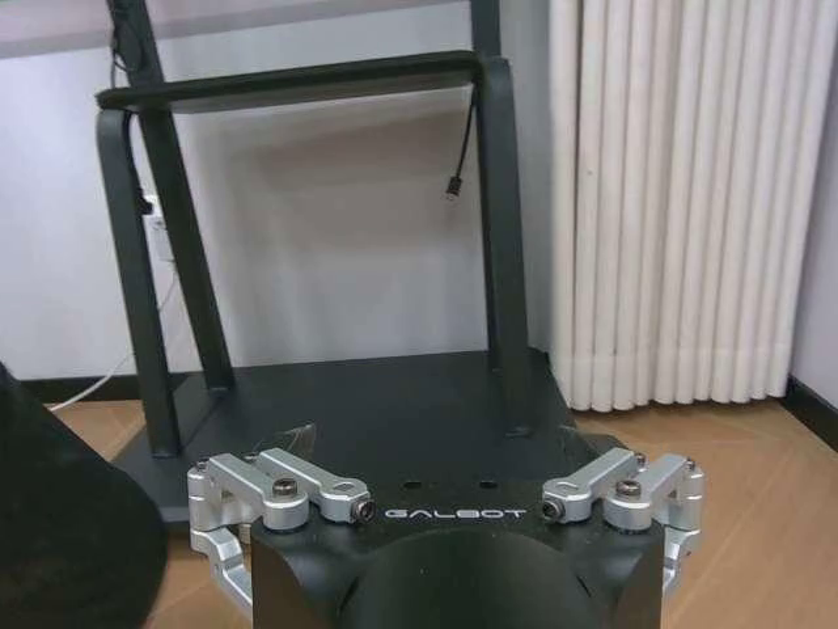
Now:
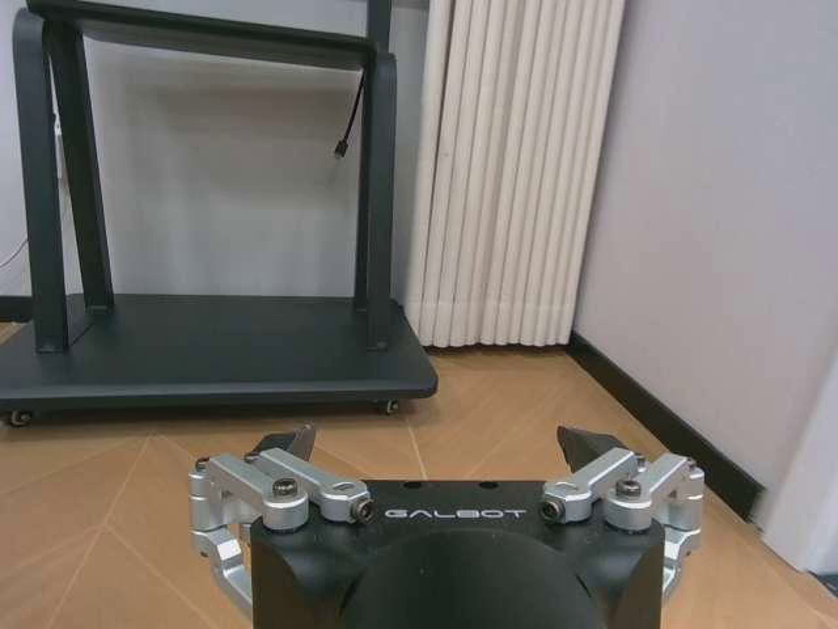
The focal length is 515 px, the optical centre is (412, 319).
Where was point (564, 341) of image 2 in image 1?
[779, 392]
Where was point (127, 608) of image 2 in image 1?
out of view
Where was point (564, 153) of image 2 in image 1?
[763, 144]
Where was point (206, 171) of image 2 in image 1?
[313, 228]
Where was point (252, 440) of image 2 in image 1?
hidden
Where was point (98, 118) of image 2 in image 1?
[204, 190]
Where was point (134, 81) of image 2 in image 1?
[232, 146]
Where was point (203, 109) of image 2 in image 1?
[303, 162]
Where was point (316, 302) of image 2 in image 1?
[444, 361]
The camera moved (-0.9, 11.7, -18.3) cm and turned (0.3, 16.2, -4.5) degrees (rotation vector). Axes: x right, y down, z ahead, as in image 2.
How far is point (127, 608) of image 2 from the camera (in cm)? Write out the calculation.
Match in image 1: out of view, so can't triangulate
Depth by eye ≈ 50.7 cm
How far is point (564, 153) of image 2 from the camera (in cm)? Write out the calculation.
Match in image 1: (763, 144)
Lens distortion: small
Without the rotation = (763, 144) rotated by (-0.3, -16.2, 4.5) degrees = (590, 189)
Parallax in y = 189 - 153 = 36 px
Pixels from centre = 189 - 319 = -130 px
Depth = (focal length * move down - pixels from centre * move ahead) / parallax = (515 * 11.7 - (-130) * (-18.3)) / 36 = (6025.5 - 2379) / 36 = 3646.5 / 36 = 101.3 cm
